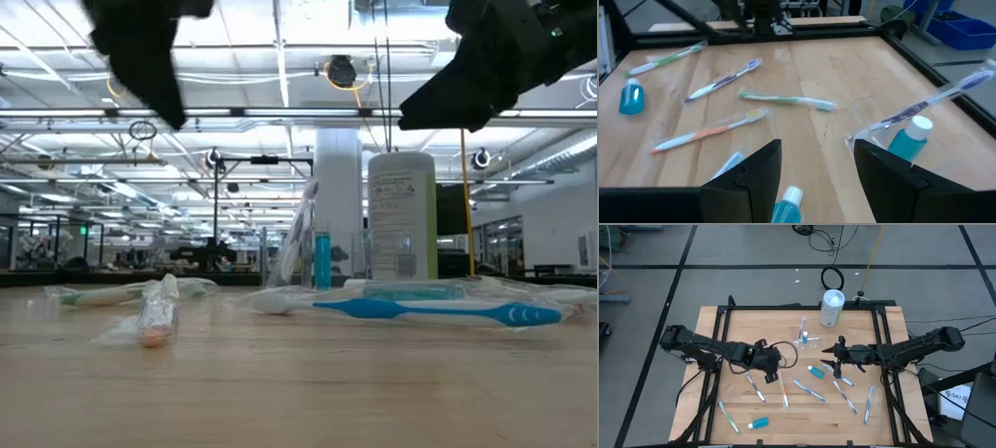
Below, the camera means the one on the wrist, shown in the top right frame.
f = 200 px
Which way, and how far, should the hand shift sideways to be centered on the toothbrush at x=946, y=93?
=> 0.161 m to the right
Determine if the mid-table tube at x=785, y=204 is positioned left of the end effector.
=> yes
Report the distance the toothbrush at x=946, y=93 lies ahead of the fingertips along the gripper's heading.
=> about 0.127 m
